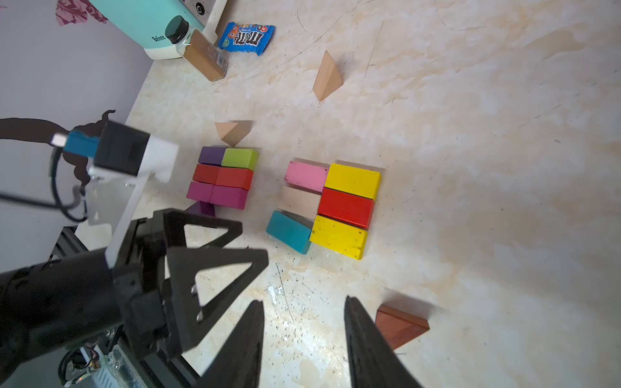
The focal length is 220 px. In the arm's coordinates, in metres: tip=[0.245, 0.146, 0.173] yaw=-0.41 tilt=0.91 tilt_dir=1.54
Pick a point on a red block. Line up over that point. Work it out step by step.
Red block: at (348, 208)
Where the gripper would land: (369, 290)
Error right in the image ~ -0.013 m
Error up in the image ~ 0.083 m
Image right, in the arm's axes = (cos(yaw), sin(yaw)) = (cos(-0.41), sin(-0.41)) = (0.917, -0.399)
Image up, in the arm's axes = (-sin(yaw), cos(yaw)) = (0.399, 0.917)
Move = error right * image right + error up * image up = -0.013 * (0.917, -0.399) + 0.083 * (0.399, 0.917) = (0.021, 0.081) m
Goal = tip + move = (0.245, 0.146) + (0.021, 0.081) = (0.266, 0.227) m
Distance to move = sqrt(0.021**2 + 0.081**2) = 0.084 m
Lined up already (within 0.02 m)? 0.084 >= 0.02, so no
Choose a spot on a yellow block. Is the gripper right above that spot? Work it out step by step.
Yellow block: at (341, 237)
Where the gripper would land: (369, 290)
Error right in the image ~ -0.023 m
Error up in the image ~ 0.051 m
Image right, in the arm's axes = (cos(yaw), sin(yaw)) = (cos(-0.41), sin(-0.41)) = (0.917, -0.399)
Image up, in the arm's axes = (-sin(yaw), cos(yaw)) = (0.399, 0.917)
Move = error right * image right + error up * image up = -0.023 * (0.917, -0.399) + 0.051 * (0.399, 0.917) = (-0.001, 0.056) m
Goal = tip + move = (0.245, 0.146) + (-0.001, 0.056) = (0.244, 0.202) m
Distance to move = sqrt((-0.001)**2 + 0.056**2) = 0.056 m
Lined up (within 0.02 m)? 0.056 >= 0.02, so no
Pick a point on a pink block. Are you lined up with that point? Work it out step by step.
Pink block: at (305, 175)
Where the gripper would land: (369, 290)
Error right in the image ~ -0.067 m
Error up in the image ~ 0.129 m
Image right, in the arm's axes = (cos(yaw), sin(yaw)) = (cos(-0.41), sin(-0.41)) = (0.917, -0.399)
Image up, in the arm's axes = (-sin(yaw), cos(yaw)) = (0.399, 0.917)
Move = error right * image right + error up * image up = -0.067 * (0.917, -0.399) + 0.129 * (0.399, 0.917) = (-0.010, 0.145) m
Goal = tip + move = (0.245, 0.146) + (-0.010, 0.145) = (0.235, 0.291) m
Distance to move = sqrt((-0.010)**2 + 0.145**2) = 0.145 m
Lined up (within 0.02 m)? 0.145 >= 0.02, so no
